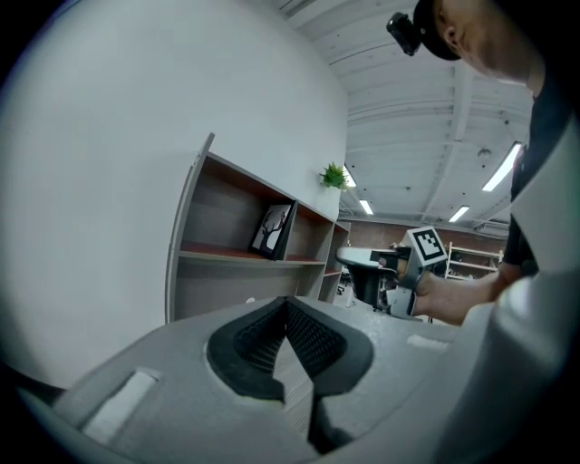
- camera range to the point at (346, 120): 110.3 cm.
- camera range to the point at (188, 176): 32.3 cm.
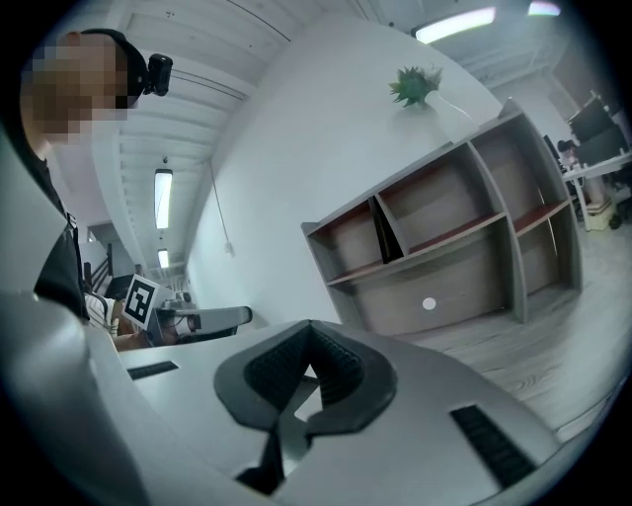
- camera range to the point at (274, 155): 83.3 cm.
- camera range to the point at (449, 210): 39.0 cm.
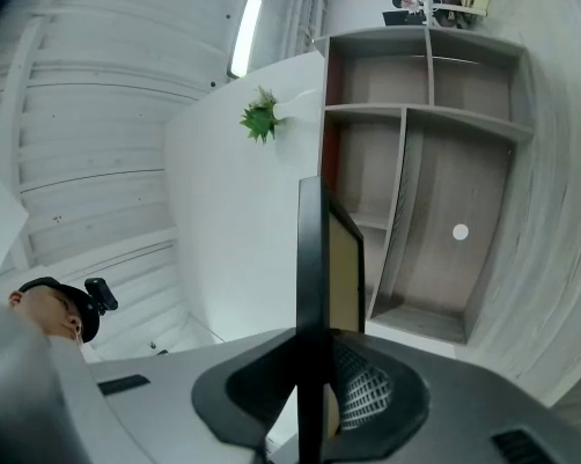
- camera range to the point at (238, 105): 79.5 cm.
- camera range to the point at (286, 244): 78.8 cm.
